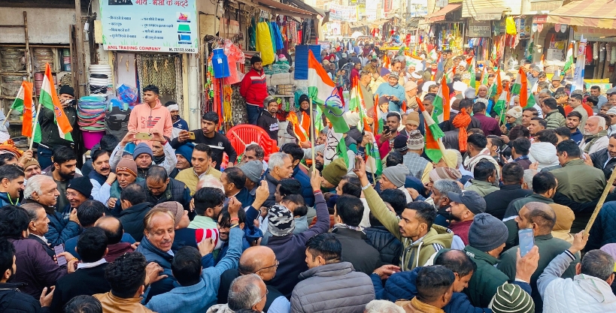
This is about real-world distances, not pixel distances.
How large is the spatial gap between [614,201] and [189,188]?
414 centimetres

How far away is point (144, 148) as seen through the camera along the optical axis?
6.16 metres

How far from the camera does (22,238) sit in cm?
402

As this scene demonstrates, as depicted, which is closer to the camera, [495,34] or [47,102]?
[47,102]

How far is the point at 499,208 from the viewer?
5.49 m

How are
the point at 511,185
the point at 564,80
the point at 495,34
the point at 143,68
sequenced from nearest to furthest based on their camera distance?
1. the point at 511,185
2. the point at 143,68
3. the point at 564,80
4. the point at 495,34

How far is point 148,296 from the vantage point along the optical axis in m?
3.95

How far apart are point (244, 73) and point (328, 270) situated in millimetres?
8803

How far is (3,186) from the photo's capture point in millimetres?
5188

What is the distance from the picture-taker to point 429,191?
20.8ft

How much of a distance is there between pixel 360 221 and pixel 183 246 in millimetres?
1508

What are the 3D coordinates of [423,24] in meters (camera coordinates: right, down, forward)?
(7.90, -9.09, 39.81)

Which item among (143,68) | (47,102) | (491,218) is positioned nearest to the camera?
(491,218)

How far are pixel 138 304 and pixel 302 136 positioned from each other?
17.5 ft

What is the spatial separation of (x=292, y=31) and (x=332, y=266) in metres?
15.1

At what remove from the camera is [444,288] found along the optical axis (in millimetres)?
3365

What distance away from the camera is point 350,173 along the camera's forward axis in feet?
21.8

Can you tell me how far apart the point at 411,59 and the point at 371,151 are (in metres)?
11.3

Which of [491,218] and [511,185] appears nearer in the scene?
[491,218]

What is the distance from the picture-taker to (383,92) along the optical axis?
11.4m

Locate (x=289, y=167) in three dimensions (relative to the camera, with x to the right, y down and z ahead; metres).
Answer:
(-0.19, 0.12, 6.00)

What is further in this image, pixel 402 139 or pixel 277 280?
pixel 402 139

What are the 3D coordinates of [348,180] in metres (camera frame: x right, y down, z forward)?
(0.40, 0.24, 5.77)
